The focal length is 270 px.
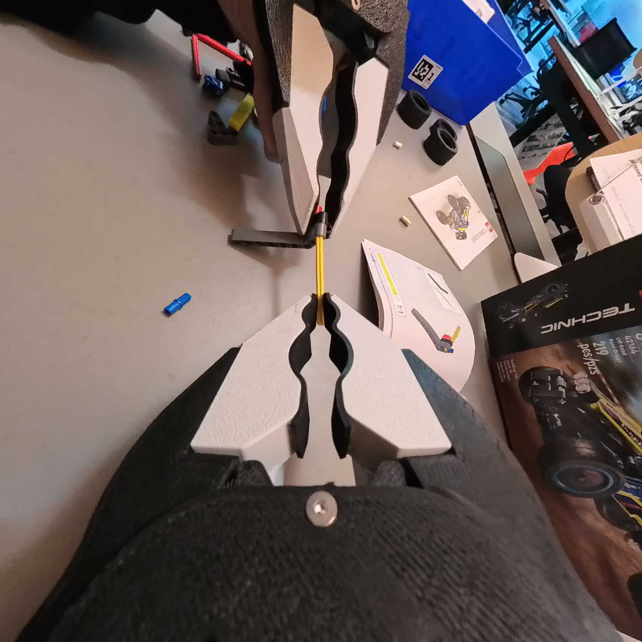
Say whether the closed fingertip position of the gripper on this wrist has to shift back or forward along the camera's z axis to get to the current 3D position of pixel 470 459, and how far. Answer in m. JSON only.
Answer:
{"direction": "back", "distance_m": 0.091}

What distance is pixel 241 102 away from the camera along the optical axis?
21.3 centimetres

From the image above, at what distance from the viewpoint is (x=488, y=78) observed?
0.40m

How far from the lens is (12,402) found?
0.364 feet

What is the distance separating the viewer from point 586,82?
4.622 ft

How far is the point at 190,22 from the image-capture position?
18.1 cm

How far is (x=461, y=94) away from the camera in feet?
1.37

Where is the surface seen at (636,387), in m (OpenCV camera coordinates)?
(0.217, 0.046, 0.185)

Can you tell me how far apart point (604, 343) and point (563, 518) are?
0.449 feet

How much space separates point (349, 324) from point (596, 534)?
0.25 meters

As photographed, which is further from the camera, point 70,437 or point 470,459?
point 70,437

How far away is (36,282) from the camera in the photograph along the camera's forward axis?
12.7 centimetres

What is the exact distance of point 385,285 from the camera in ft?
0.72

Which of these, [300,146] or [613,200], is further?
[613,200]

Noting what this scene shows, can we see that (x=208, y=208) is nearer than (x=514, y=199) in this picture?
Yes

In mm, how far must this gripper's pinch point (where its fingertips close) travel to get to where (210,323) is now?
67

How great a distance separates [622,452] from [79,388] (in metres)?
0.33

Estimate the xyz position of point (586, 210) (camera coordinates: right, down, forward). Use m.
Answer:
(0.294, -0.122, 0.298)

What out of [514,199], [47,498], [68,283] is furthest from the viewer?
[514,199]

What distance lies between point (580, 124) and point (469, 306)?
77.67 inches

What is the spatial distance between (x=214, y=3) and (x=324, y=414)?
26.7cm

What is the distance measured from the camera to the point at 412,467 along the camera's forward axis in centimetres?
6.0

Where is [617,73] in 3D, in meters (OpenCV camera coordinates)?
(3.814, -3.186, 3.461)

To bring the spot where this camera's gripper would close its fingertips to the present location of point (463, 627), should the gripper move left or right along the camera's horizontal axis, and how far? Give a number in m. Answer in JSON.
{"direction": "right", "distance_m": 0.020}

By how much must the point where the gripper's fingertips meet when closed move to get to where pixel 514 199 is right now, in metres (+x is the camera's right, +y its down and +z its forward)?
(0.344, -0.202, 0.326)

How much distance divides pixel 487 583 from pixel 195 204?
0.697 ft

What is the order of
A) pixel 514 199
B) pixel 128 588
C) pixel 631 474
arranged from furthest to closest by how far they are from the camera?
pixel 514 199 > pixel 631 474 > pixel 128 588
